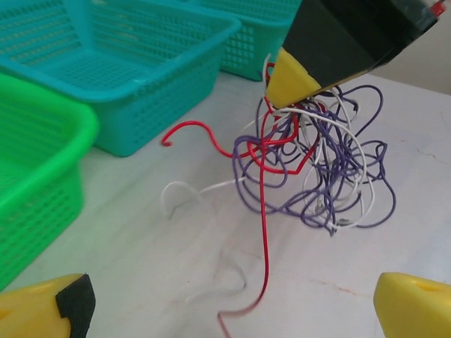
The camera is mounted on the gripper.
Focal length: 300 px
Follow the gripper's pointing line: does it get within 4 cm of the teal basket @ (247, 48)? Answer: No.
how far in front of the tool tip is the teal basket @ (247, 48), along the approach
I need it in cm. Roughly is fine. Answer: ~42 cm.
